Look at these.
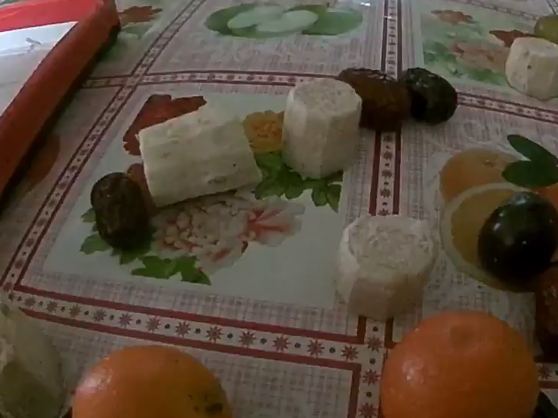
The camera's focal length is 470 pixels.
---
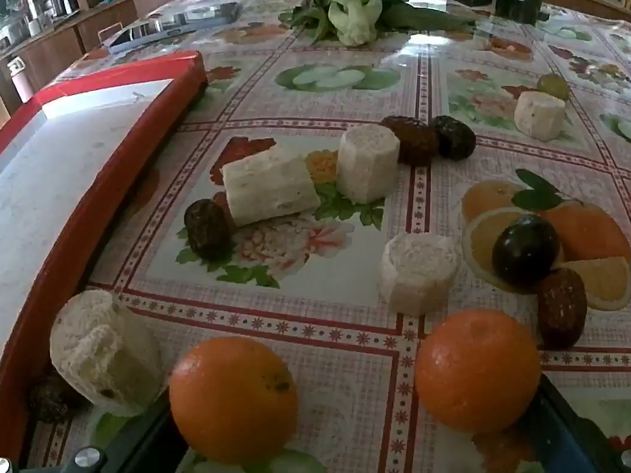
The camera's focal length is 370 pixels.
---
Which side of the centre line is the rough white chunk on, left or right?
right
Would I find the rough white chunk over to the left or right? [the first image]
right
